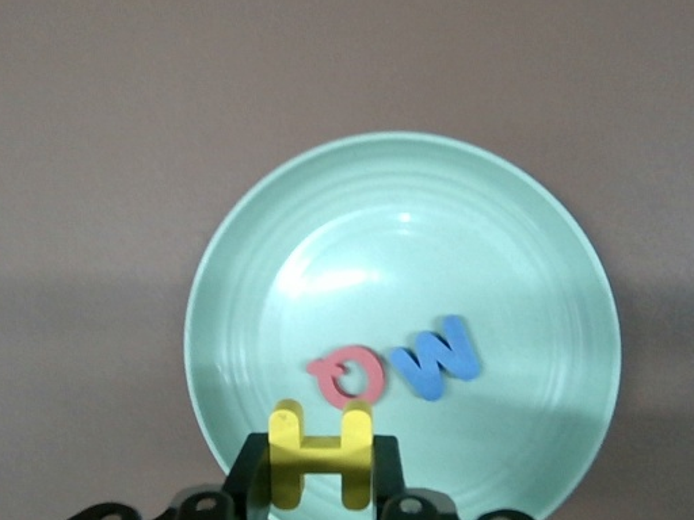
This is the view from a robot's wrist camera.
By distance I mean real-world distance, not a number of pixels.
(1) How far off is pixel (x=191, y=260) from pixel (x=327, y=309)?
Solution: 81 mm.
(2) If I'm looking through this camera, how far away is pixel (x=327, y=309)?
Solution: 267 mm.
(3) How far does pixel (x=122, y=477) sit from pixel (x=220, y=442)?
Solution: 80 mm.
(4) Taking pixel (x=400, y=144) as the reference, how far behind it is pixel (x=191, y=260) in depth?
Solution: 42 mm.
